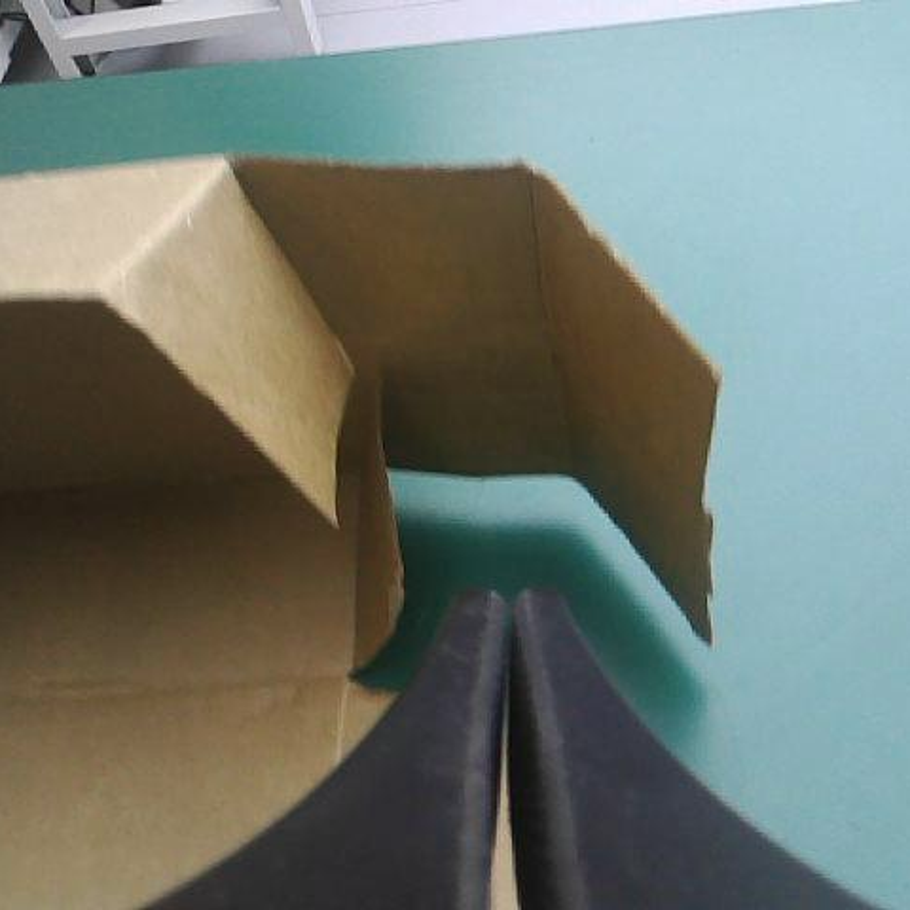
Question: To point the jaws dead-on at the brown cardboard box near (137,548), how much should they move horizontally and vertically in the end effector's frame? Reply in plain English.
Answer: It's 16.6 cm to the left and 13.8 cm down.

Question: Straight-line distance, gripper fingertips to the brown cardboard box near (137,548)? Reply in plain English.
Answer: 35.1 cm.

